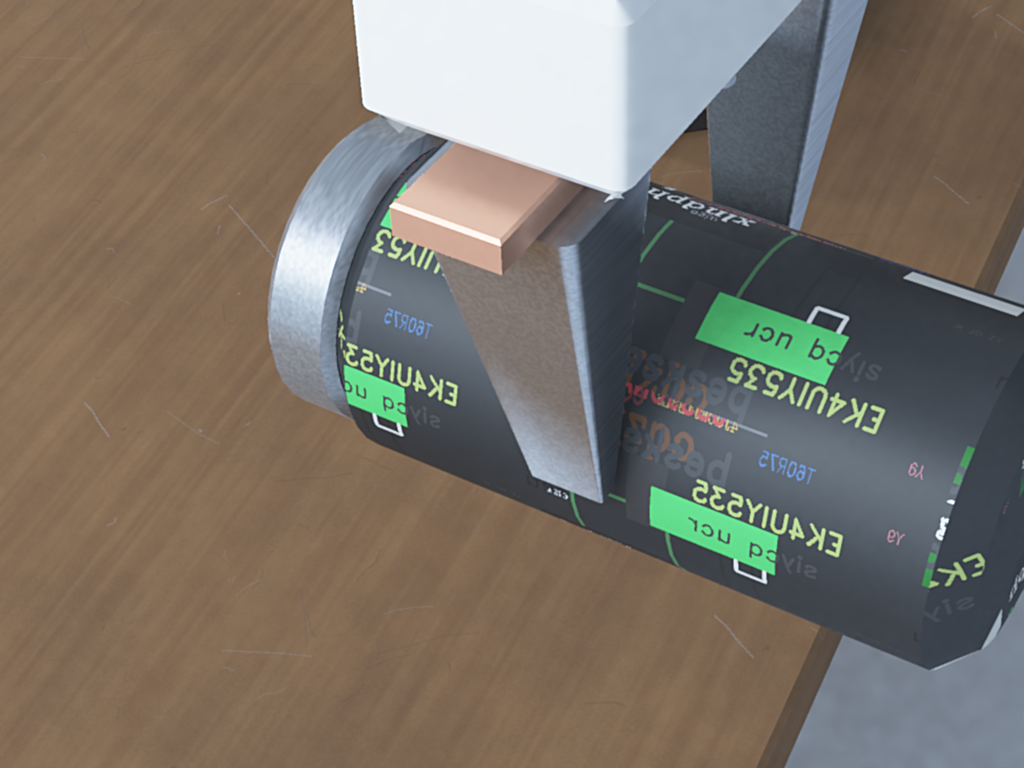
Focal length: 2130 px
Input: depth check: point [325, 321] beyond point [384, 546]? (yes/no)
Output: no
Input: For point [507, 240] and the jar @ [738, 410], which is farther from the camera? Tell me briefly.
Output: My answer is the jar @ [738, 410].
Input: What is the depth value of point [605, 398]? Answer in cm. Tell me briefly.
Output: Point [605, 398] sits about 33.0 cm away.
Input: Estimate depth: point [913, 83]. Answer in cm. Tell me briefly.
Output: Around 76.2 cm.
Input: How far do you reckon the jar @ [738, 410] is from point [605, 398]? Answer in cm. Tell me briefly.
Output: Somewhere around 2.4 cm.
